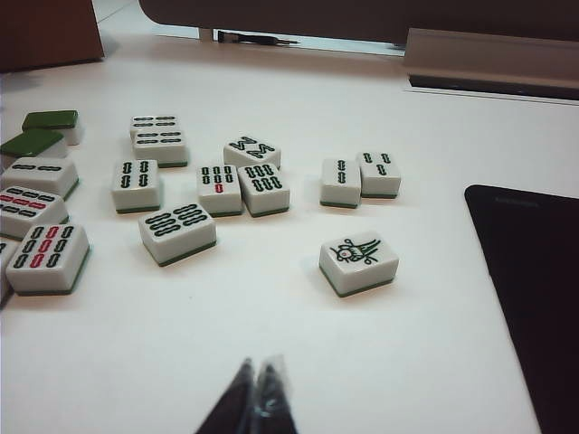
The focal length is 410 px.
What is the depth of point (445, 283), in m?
0.286
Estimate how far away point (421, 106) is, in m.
0.531
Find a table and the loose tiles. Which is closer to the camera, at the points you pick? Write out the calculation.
Table: at (298, 352), depth ≈ 23.5 cm
Loose tiles: at (177, 233), depth ≈ 27.5 cm
Depths: 23.5 < 27.5
Answer: table
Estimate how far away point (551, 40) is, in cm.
62.1
